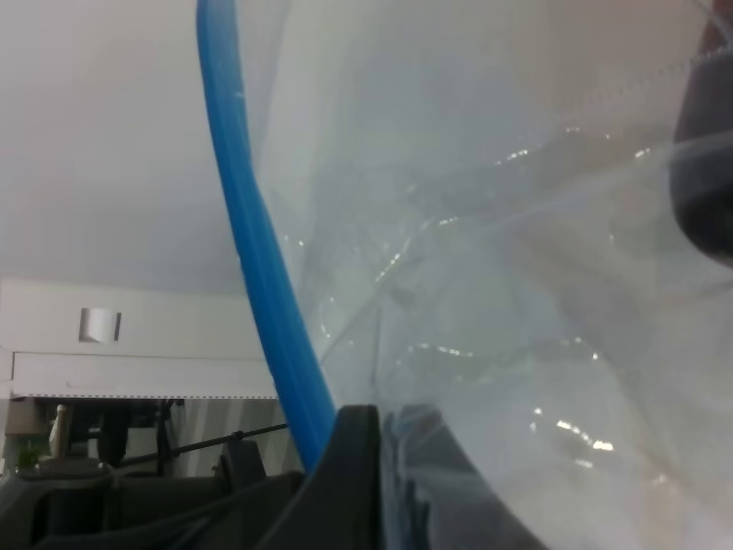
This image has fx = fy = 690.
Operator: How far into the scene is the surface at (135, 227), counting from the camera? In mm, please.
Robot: ~907 mm
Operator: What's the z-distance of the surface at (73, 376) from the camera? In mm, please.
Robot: ~1525 mm
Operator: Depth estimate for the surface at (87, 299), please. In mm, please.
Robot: ~1424 mm
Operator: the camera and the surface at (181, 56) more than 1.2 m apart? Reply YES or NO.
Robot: NO
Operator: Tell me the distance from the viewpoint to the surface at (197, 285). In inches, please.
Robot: ~39 in
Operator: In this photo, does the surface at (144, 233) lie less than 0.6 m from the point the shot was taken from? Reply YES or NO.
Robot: NO
